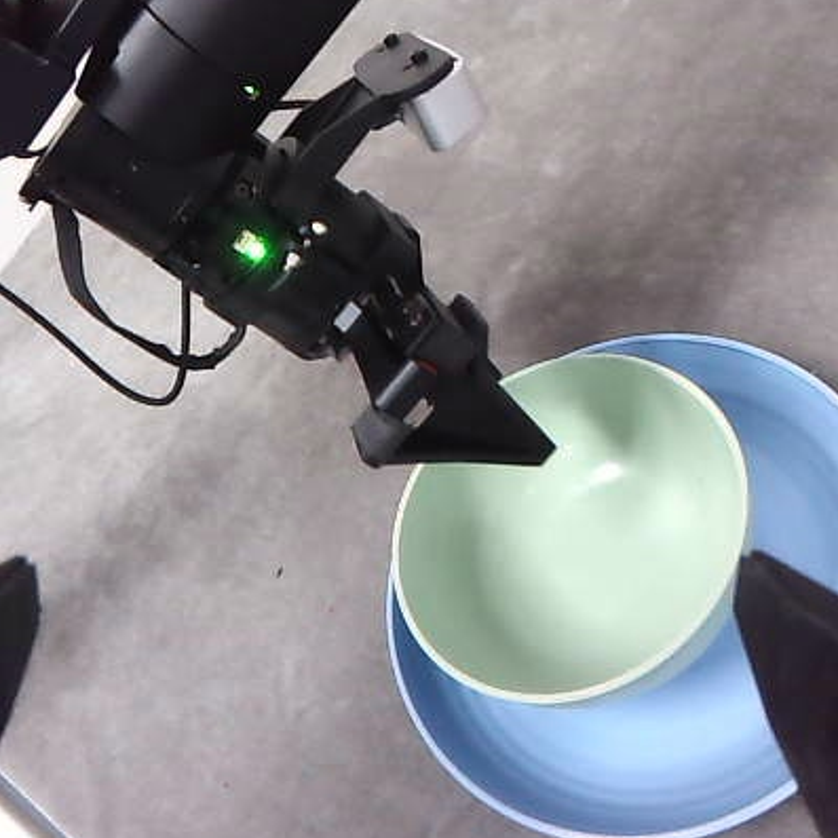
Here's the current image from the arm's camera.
Q1. Determine if the blue plate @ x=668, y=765 is positioned left of the end effector. True or false?
A1. false

Q2. Determine if the green bowl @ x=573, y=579 is positioned left of the end effector. True or false?
A2. false

Q3. Along the gripper's axis, how far is the green bowl ahead of the jaws (m)?
A3. 0.218

Q4. What is the distance between the camera and the blue plate (m)?
A4. 0.329

